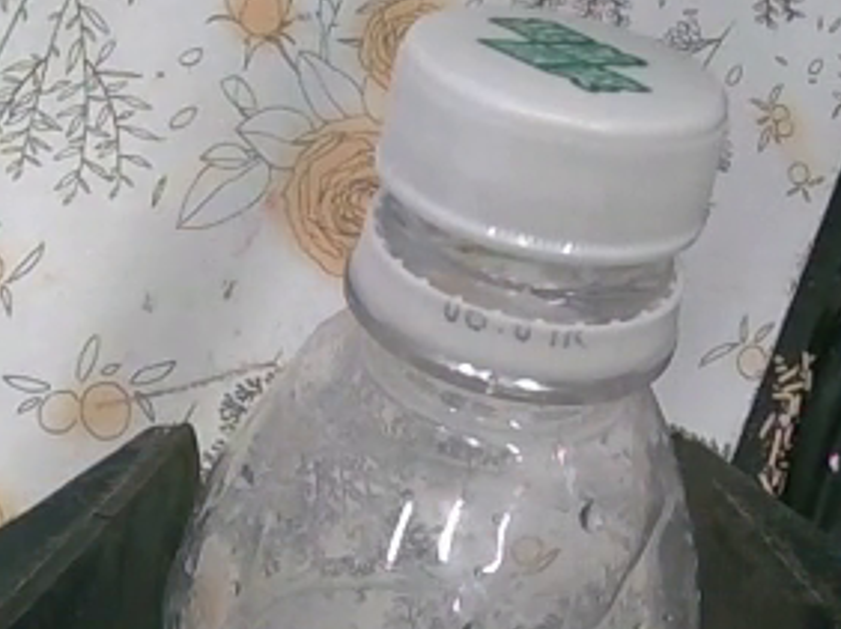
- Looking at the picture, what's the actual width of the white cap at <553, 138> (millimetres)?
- 28 mm
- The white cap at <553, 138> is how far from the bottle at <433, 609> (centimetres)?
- 4.4 cm
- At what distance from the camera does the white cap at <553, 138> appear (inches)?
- 3.6 in
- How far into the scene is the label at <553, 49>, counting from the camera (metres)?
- 0.102 m
